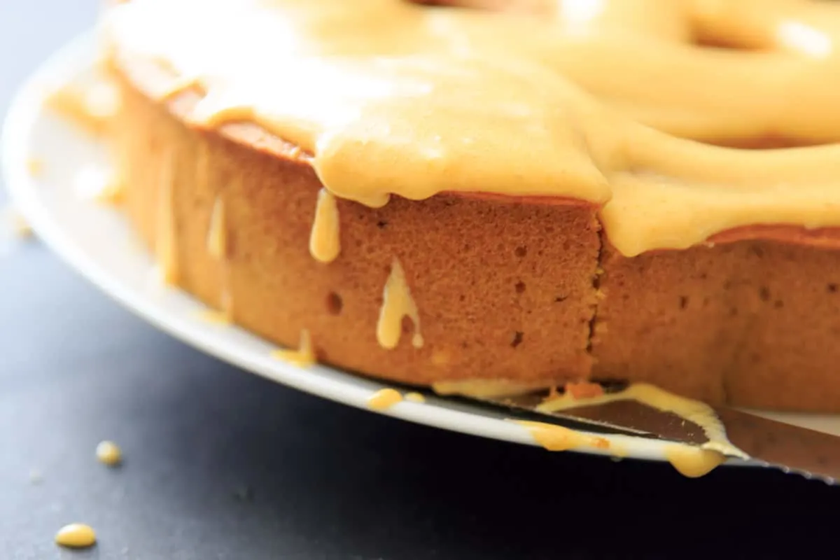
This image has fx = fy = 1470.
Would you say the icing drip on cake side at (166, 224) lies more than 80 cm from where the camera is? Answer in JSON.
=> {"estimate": false}
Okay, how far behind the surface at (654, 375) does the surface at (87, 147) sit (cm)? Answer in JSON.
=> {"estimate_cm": 9.9}
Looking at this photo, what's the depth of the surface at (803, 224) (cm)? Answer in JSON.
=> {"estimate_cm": 32.3}
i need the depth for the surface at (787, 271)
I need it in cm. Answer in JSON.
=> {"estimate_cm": 32.9}
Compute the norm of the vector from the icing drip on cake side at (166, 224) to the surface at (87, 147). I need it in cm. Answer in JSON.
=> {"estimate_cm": 7.8}
